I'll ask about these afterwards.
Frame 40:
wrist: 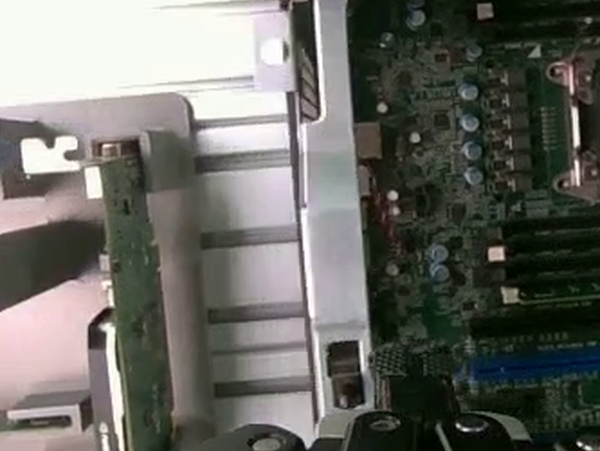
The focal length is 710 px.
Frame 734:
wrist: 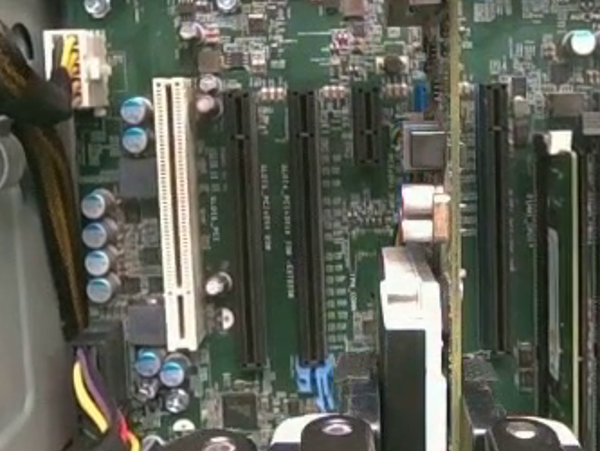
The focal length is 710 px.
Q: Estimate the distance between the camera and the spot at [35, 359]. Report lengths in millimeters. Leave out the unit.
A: 227
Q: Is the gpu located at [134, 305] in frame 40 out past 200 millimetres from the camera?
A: yes
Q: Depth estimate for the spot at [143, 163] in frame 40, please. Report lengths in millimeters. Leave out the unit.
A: 336
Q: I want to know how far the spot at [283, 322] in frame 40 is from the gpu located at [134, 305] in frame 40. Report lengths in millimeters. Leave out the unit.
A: 88
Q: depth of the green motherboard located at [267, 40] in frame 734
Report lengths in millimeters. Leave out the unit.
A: 228
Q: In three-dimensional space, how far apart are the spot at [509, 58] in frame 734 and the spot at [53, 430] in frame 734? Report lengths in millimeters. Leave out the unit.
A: 188
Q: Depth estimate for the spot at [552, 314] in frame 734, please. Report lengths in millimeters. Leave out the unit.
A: 225
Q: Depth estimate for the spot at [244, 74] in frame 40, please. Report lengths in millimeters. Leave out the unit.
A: 369
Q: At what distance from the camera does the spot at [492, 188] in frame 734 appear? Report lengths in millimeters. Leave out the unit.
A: 228
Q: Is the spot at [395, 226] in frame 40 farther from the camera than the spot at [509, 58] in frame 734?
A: yes
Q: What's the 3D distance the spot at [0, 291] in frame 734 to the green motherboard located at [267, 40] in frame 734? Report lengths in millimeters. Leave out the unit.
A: 108
